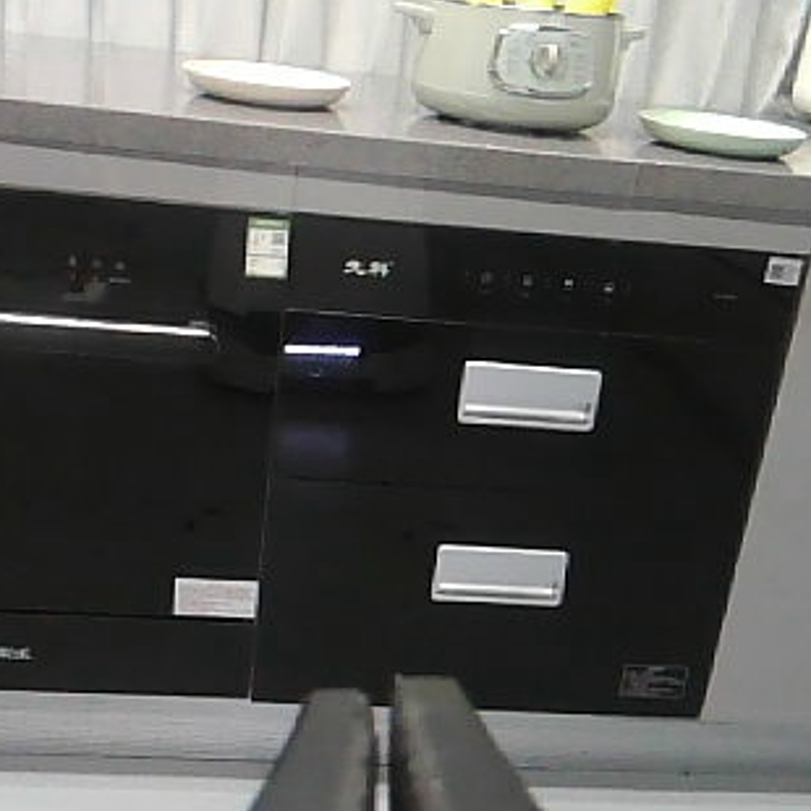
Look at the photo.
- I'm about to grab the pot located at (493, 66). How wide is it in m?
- About 0.13 m.
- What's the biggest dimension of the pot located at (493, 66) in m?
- About 0.23 m.
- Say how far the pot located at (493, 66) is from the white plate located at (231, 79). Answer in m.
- It's about 0.29 m.
